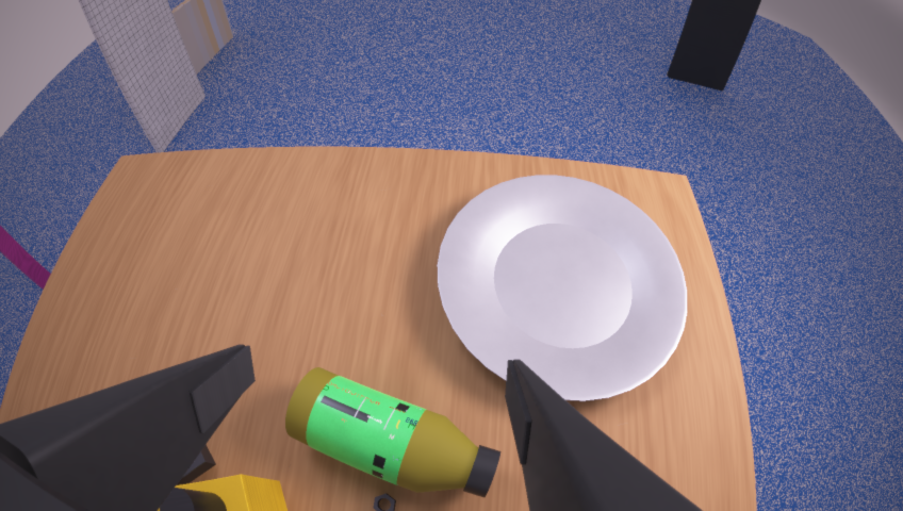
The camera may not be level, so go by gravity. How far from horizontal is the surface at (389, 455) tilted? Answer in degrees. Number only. 25
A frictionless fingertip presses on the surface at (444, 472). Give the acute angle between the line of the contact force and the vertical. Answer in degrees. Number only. 36
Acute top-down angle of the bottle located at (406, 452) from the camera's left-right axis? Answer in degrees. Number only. 19
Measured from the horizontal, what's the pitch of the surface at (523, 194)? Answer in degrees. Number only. 22
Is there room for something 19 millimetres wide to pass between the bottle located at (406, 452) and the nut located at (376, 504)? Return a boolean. false
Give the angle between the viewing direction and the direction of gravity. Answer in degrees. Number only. 34
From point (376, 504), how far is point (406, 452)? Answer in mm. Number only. 57
